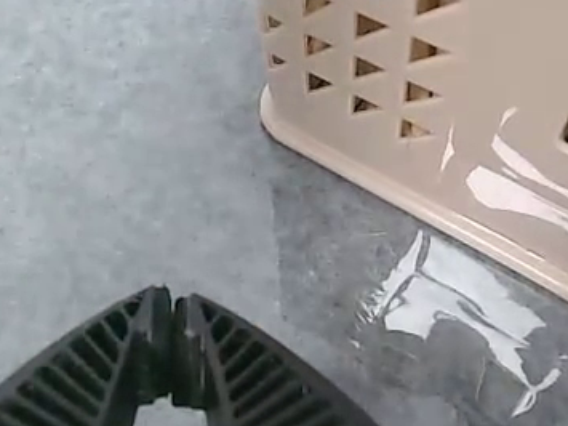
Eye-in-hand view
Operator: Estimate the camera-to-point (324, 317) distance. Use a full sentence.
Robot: Along the camera's viewing axis, point (324, 317) is 214 mm out.
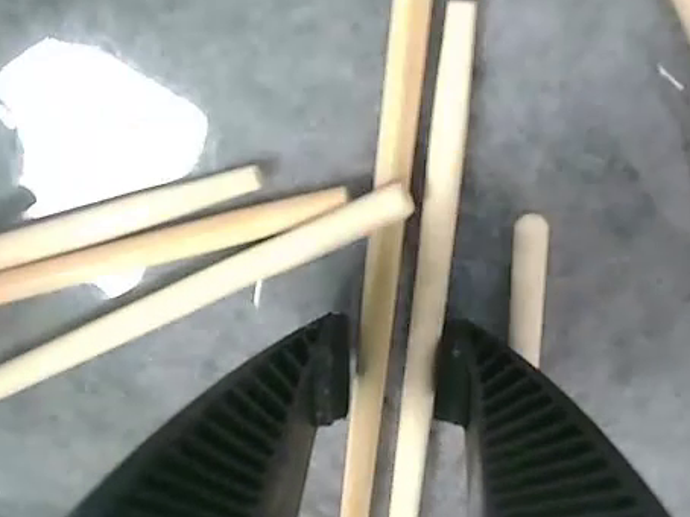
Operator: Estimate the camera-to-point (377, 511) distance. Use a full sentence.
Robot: Along the camera's viewing axis, point (377, 511) is 137 mm out.
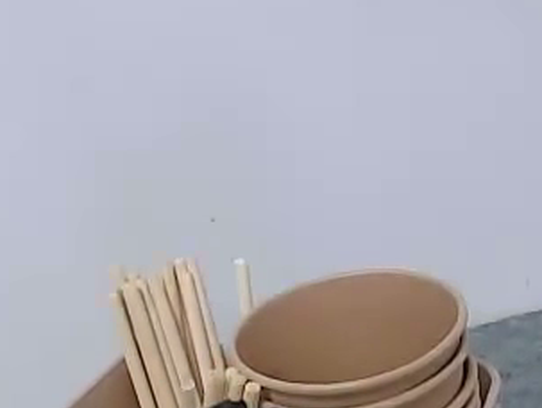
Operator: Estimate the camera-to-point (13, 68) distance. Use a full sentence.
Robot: Along the camera's viewing axis, point (13, 68) is 484 mm out.
